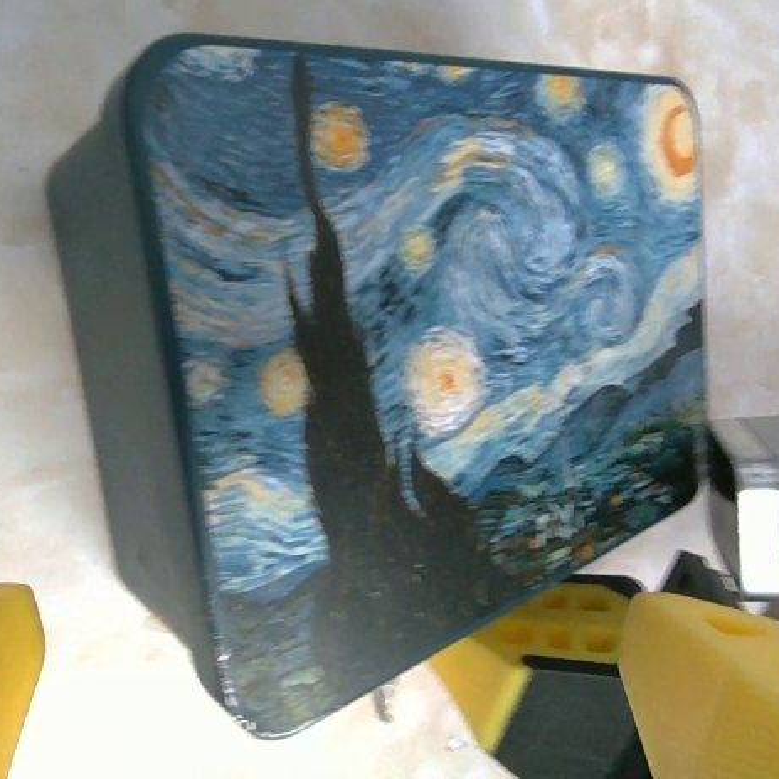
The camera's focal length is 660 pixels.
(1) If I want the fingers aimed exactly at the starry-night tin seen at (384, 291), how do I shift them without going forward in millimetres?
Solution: 10 right, then 30 up
